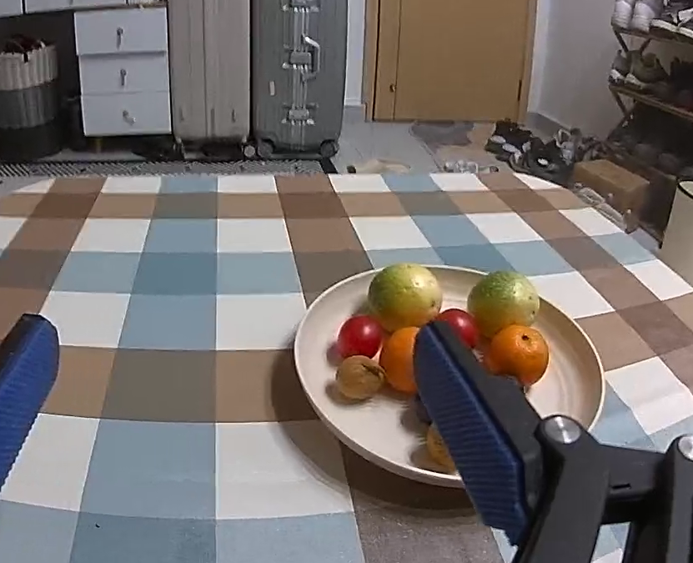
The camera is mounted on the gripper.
Prompt: Can you see whether the checked tablecloth at 165,260 or the surface at 449,191 is farther from the camera? Don't guess: give 'can't see it' if it isn't shown.
Response: The surface at 449,191.

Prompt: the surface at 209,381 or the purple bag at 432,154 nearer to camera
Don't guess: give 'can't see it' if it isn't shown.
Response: can't see it

Prompt: Give a pixel on a plate, and its distance along the optical axis in m. Don't guess: give 'can't see it' if it isn't shown.
Response: 574,385, 0.324 metres

Prompt: Depth to the surface at 310,243, please. In m, please.
Response: 0.481 metres.

